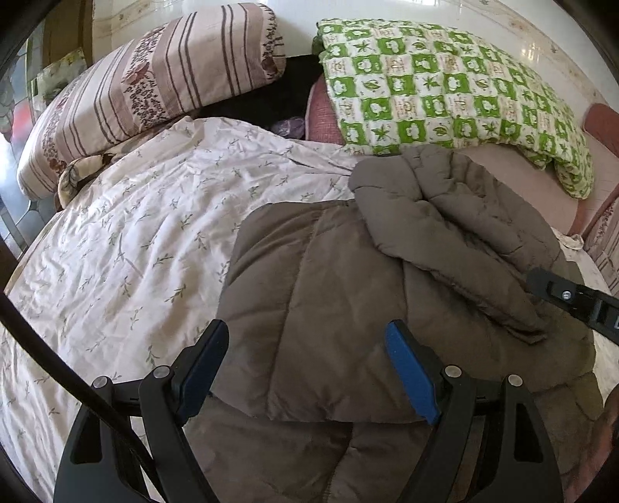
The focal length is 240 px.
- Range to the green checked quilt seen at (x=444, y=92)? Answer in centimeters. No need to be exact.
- Its depth is about 25 cm.
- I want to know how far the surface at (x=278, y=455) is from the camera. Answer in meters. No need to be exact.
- Looks like 0.10 m.
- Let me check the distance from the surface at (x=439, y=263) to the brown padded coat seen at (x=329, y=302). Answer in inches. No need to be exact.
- roughly 3 in
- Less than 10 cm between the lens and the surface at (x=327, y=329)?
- No
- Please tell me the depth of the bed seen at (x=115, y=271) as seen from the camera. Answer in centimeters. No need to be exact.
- Roughly 21 cm from the viewpoint.
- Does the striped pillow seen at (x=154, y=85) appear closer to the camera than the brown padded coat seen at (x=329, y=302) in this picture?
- No
